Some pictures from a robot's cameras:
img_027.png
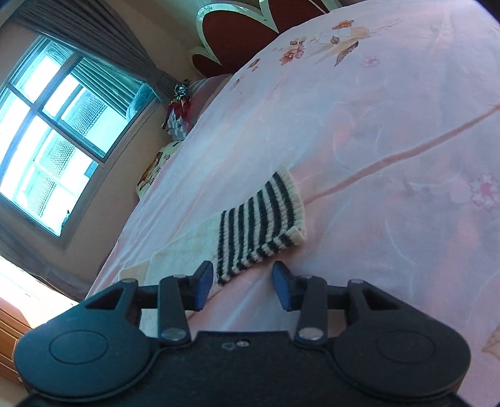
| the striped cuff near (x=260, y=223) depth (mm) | 170 |
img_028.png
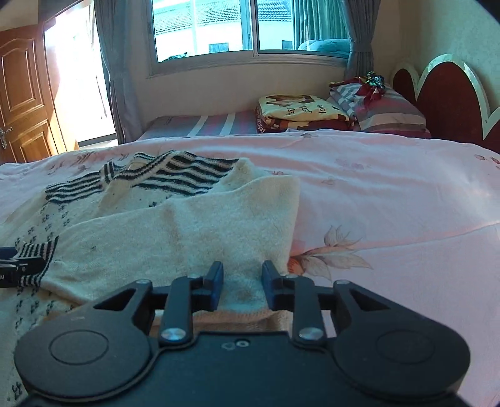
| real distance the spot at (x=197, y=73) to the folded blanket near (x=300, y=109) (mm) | 910 |
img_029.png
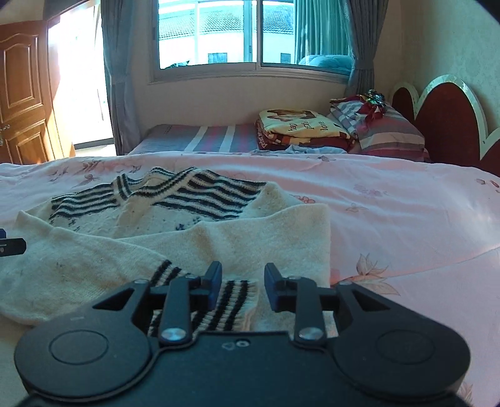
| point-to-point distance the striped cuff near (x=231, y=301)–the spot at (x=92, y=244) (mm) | 160 |
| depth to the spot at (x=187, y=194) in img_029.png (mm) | 297 |
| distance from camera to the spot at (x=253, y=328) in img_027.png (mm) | 132 |
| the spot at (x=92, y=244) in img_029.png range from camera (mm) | 208 |
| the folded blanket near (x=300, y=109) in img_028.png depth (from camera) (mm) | 1180 |
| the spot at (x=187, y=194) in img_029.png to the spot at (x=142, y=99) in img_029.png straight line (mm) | 1762 |
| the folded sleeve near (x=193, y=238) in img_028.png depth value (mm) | 202 |
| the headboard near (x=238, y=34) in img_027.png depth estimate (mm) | 1082 |
